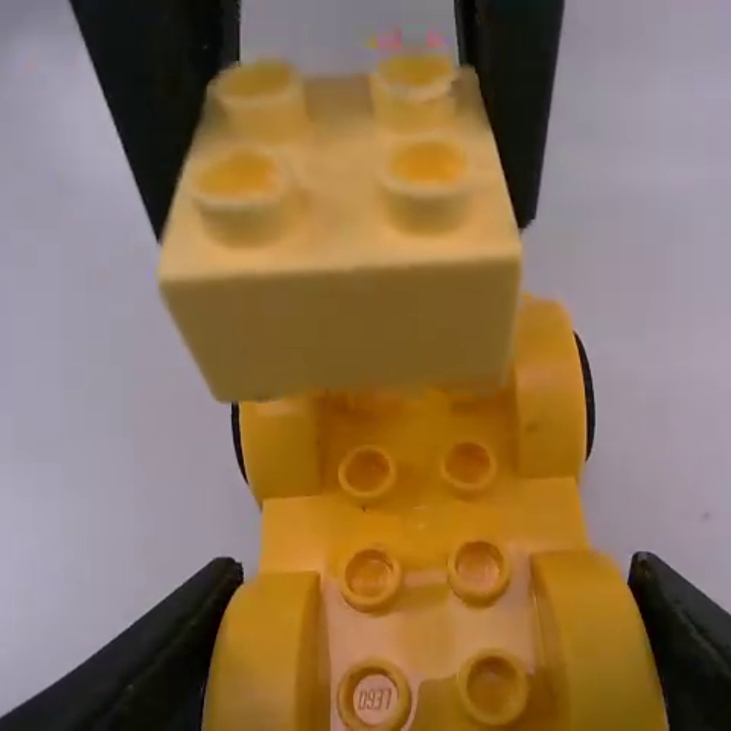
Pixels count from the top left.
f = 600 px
**Question:** Along the tool's pointing axis, how far past the tip is the black wheel at pixel (584, 358)? (in inches) Number only.
**Answer:** 1.0

**Question:** In gripper coordinates, how is the block at pixel (343, 244) offset from the fingertips? (in inches) Number only. Positive means left and up and forward.
**Answer:** (0.3, 2.4, -0.7)

**Question:** The black wheel at pixel (584, 358), left or right of the fingertips, and how much? (in inches) Number only. Use signs: + is left.
**Answer:** -1.0

**Question:** How far vertically does the black wheel at pixel (584, 358) sit from the gripper's forward line, in the gripper's own frame? (in inches) Number only. Count up as positive.
**Answer:** 1.2

